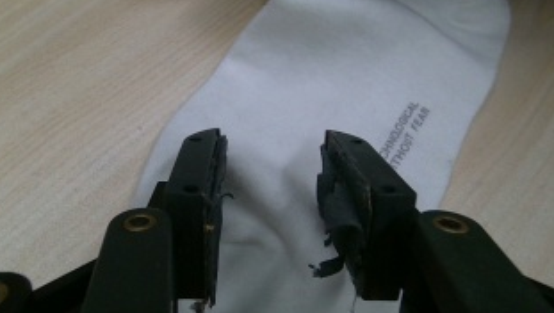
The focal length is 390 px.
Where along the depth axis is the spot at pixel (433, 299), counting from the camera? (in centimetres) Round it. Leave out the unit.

7

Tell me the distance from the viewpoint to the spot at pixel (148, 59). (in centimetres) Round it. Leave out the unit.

13

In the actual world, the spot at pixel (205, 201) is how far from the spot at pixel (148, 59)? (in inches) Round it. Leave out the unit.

3

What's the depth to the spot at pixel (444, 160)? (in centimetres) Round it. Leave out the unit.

13

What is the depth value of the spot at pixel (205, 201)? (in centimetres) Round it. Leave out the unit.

7

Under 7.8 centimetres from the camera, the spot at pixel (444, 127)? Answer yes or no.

no

